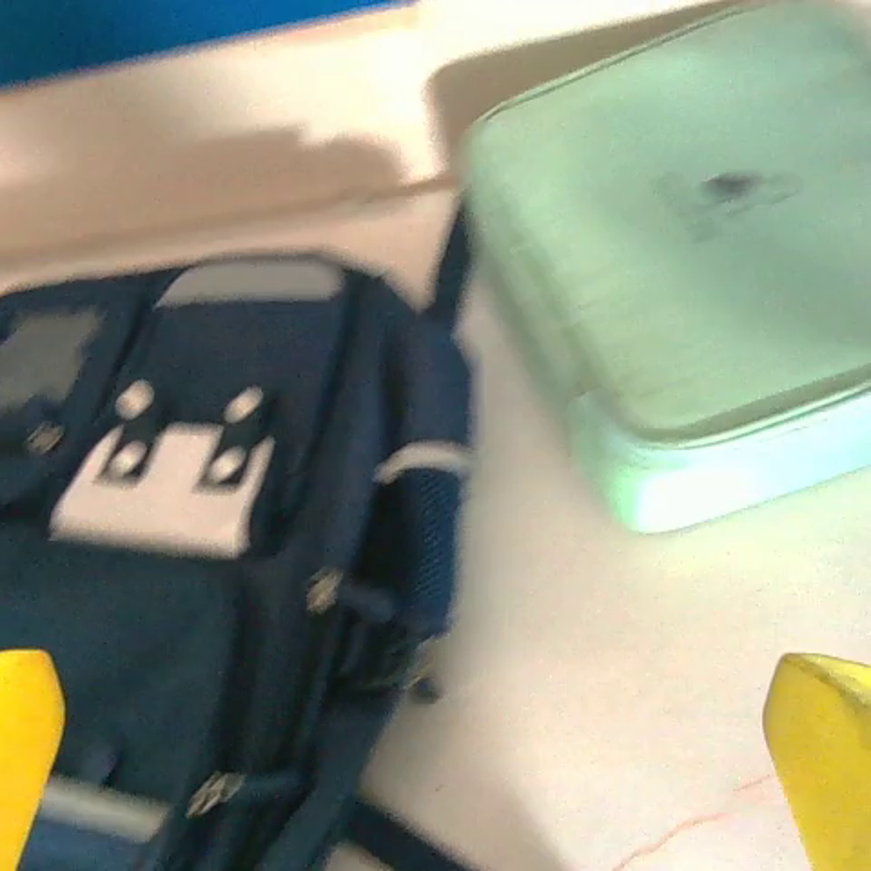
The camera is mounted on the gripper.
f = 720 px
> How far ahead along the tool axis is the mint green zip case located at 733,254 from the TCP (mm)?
Still 273 millimetres.
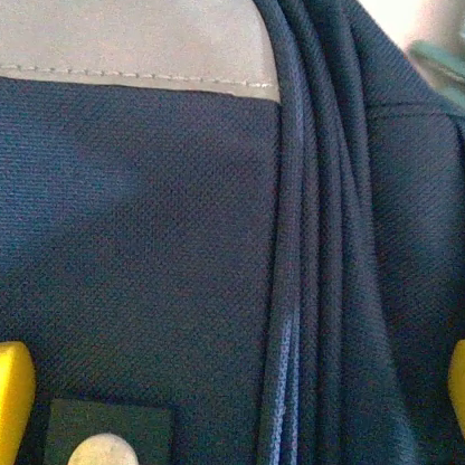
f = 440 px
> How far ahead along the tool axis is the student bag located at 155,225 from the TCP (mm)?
Still 15 millimetres.
